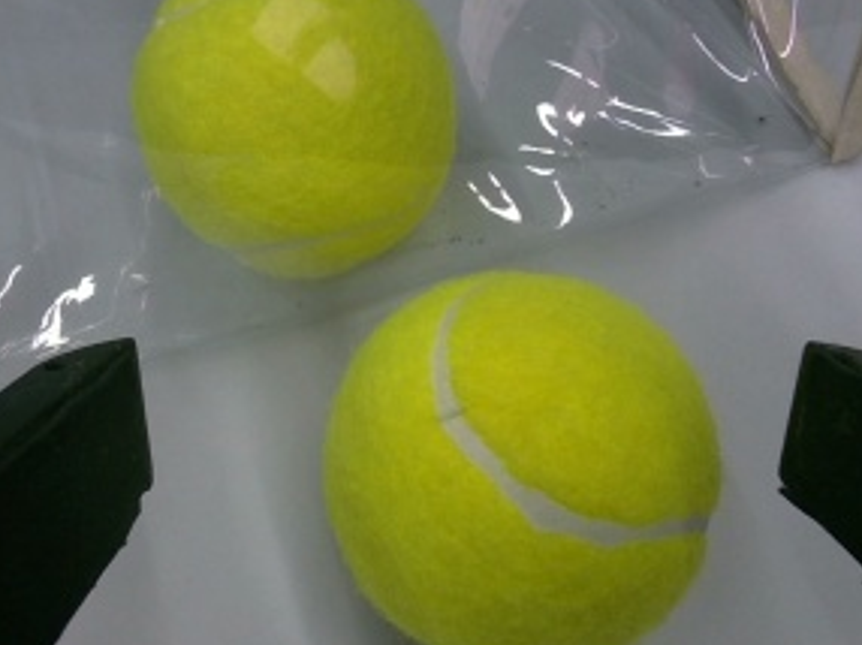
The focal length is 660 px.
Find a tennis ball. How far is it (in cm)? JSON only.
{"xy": [522, 459], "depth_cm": 8.4}
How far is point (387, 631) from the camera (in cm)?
13.7
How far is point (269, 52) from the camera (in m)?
0.108
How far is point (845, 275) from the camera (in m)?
0.160
